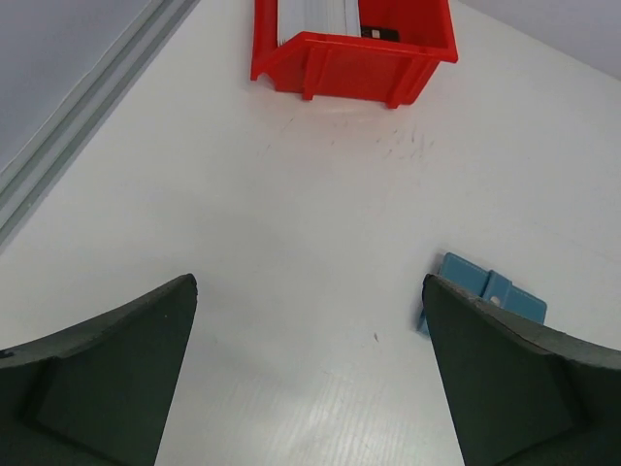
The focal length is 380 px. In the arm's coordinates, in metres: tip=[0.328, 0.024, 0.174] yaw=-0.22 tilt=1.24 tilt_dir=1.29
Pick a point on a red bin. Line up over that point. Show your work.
Red bin: at (367, 68)
Where the gripper would land: (276, 330)
Error right in the picture ~ 0.069 m
Error up in the picture ~ 0.224 m
Picture right, in the arm's axes = (cos(yaw), sin(yaw)) = (cos(-0.22), sin(-0.22)) = (0.976, -0.218)
Picture up, in the arm's axes = (-sin(yaw), cos(yaw)) = (0.218, 0.976)
Move = error right * picture right + error up * picture up = 0.069 * (0.976, -0.218) + 0.224 * (0.218, 0.976) = (0.116, 0.204) m
Target = tip + move = (0.328, 0.024) + (0.116, 0.204) = (0.444, 0.228) m
Length of the move = sqrt(0.116**2 + 0.204**2) = 0.235 m
Already lined up (within 0.02 m)? 0.235 >= 0.02, so no
